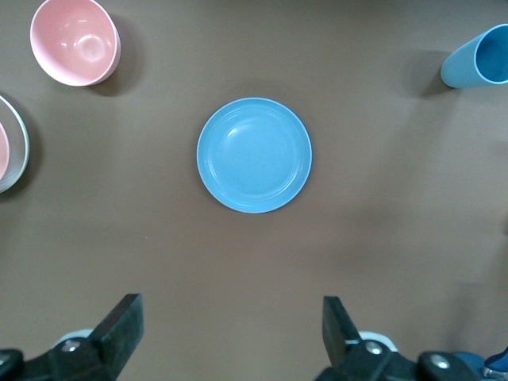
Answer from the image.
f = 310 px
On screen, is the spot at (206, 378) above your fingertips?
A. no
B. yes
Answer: A.
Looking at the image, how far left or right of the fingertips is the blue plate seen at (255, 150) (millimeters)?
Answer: Right by 13 mm.
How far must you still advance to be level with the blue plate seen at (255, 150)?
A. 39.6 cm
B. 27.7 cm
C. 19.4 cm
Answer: A.
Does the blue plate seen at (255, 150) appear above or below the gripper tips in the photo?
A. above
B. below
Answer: A.
